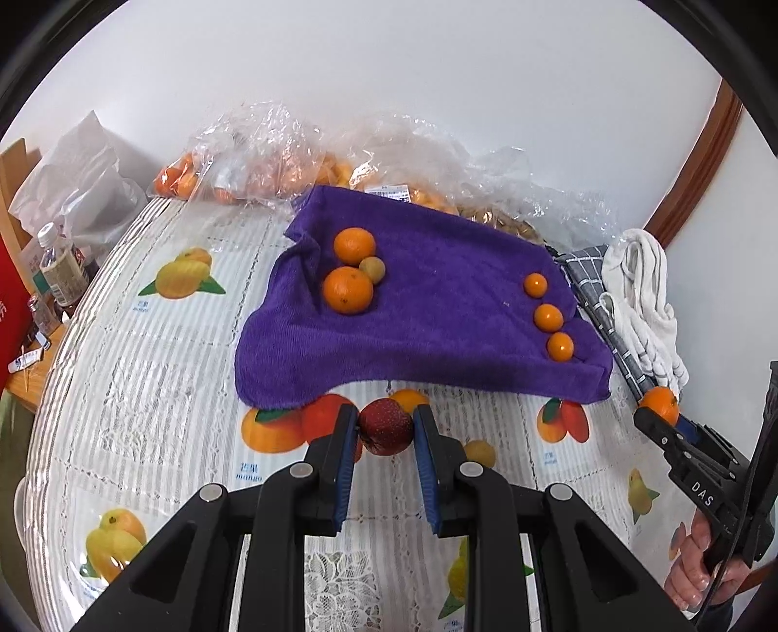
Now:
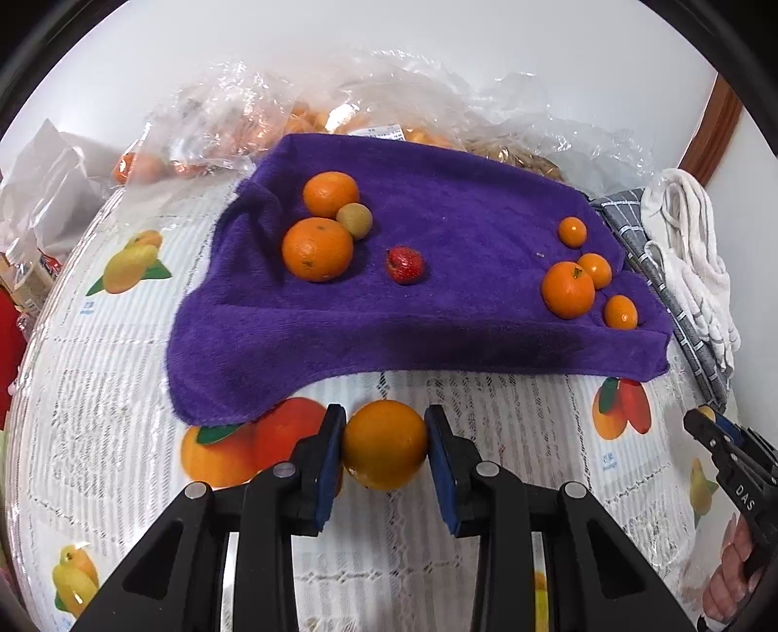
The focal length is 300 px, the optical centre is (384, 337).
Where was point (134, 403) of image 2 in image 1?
[198, 389]
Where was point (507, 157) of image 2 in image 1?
[490, 218]
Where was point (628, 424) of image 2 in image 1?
[568, 434]
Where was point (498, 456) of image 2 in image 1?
[465, 444]
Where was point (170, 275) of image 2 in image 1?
[224, 291]
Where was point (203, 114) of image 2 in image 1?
[249, 150]
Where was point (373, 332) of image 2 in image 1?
[390, 352]
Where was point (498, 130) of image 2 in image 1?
[486, 199]
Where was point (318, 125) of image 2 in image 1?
[342, 178]
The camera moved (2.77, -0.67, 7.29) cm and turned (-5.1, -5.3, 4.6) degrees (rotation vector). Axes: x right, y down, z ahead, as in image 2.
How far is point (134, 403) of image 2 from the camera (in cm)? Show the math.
Match in image 1: (198, 389)
Lens distortion: too large to triangulate
Depth ≈ 12.0 cm
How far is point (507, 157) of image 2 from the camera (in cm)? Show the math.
Match in image 1: (490, 218)
Lens distortion: too large to triangulate
Depth ≈ 28.4 cm
